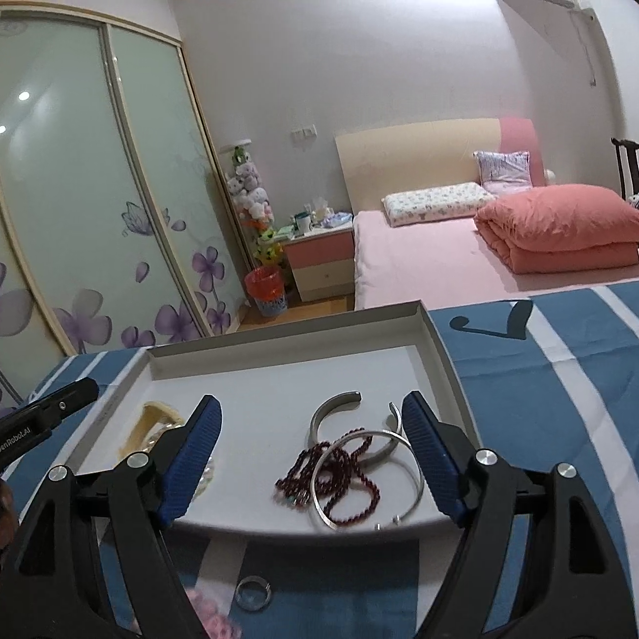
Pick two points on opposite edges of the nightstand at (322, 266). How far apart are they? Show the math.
Actual size: about 45.7 cm
Opposite edges: (316, 228), (328, 297)
Size in pixels = sqrt((328 - 316)^2 + (297 - 228)^2) = 70 px
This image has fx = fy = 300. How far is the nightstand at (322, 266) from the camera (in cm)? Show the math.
Distance = focal length * actual size / size in pixels = 300 * 45.7 / 70 = 195.9 cm
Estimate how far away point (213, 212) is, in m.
1.909
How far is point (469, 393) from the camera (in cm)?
20.7
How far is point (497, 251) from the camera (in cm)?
104.6
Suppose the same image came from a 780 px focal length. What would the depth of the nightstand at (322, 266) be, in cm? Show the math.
Distance = focal length * actual size / size in pixels = 780 * 45.7 / 70 = 509.2 cm
